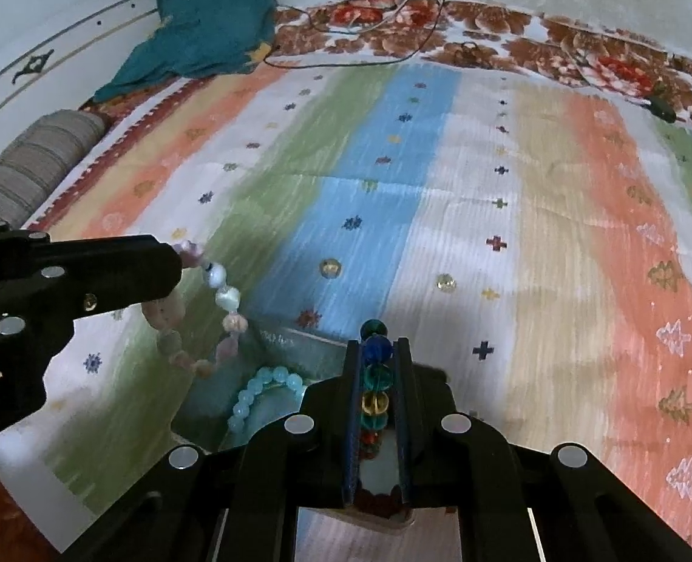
Give the depth of the metal tray at (x=300, y=354) relative to the camera.
about 9.4 inches

Which is nearer to us in this shot, the spot at (x=502, y=264) or the spot at (x=372, y=521)?
the spot at (x=372, y=521)

Say the depth of the spot at (x=660, y=245).
about 11.7 inches

